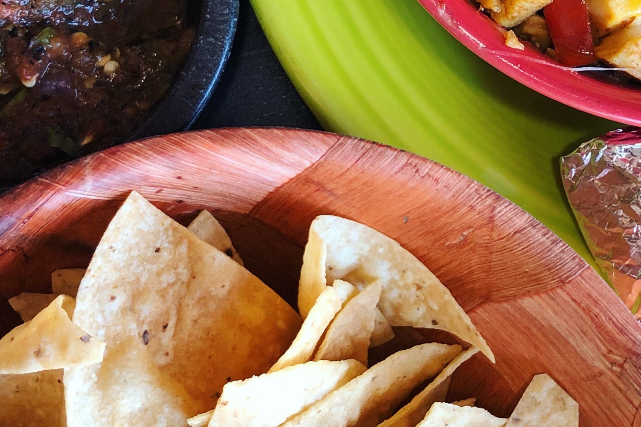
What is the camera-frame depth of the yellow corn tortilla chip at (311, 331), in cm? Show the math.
Opposite edges: (341, 280), (282, 369)
True size across the view ≈ 2.5 cm
Size in the image = √((341 - 282)² + (369 - 280)²) = 107 px
Focal length ≈ 1230 px
Depth = focal length × true size / size in the image = 1230 × 2.5 / 107 = 28.7 cm
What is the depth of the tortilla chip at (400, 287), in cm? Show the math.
Opposite edges: (298, 304), (492, 351)
True size across the view ≈ 4.8 cm
Size in the image = √((492 - 298)² + (351 - 304)²) = 200 px
Depth = focal length × true size / size in the image = 1230 × 4.8 / 200 = 29.5 cm
